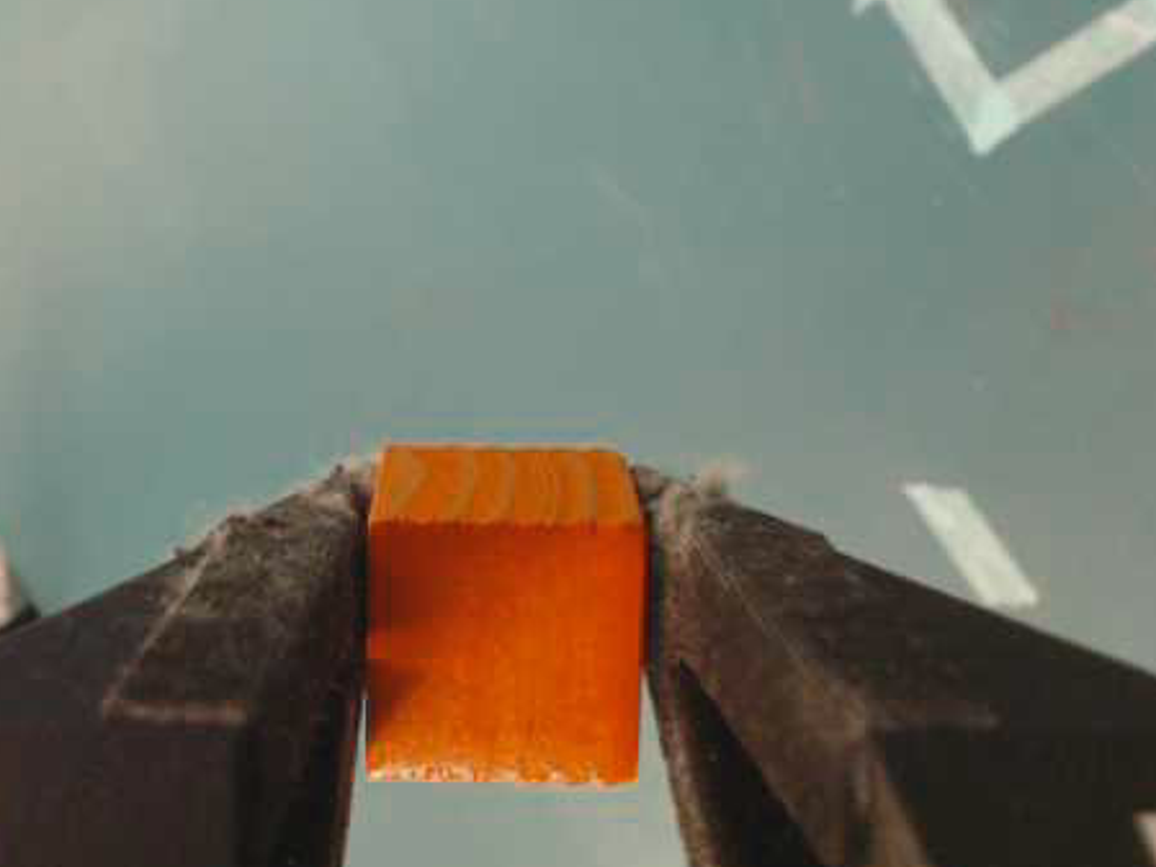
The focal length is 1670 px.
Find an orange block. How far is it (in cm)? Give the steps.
Location: (508, 616)
Opposite edges: (503, 781), (511, 449)
Size in pixels = √((511 − 503)² + (781 − 449)²) = 332 px
Real size ≈ 2.8 cm
Distance = focal length × real size ÷ size in pixels = 1670 × 2.8 ÷ 332 = 14.1 cm
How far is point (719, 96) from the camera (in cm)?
43.7
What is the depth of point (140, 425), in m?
0.491
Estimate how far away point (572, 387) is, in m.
0.465
